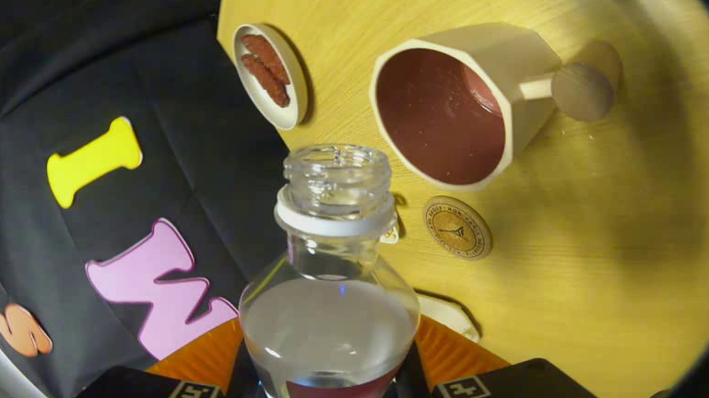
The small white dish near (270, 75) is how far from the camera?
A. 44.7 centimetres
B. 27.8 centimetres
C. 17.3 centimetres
A

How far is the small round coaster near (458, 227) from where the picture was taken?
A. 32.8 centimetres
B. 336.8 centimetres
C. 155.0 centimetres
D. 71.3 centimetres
A

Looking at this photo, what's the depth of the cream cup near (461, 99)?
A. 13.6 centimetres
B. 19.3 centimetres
B

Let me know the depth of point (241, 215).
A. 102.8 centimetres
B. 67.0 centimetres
B

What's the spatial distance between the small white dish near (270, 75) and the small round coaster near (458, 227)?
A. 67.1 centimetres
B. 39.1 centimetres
B

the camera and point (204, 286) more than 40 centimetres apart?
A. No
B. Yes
B

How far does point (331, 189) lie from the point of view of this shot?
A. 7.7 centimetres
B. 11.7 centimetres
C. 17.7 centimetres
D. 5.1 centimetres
A

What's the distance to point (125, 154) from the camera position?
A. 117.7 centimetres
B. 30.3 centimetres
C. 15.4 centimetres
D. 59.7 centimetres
D

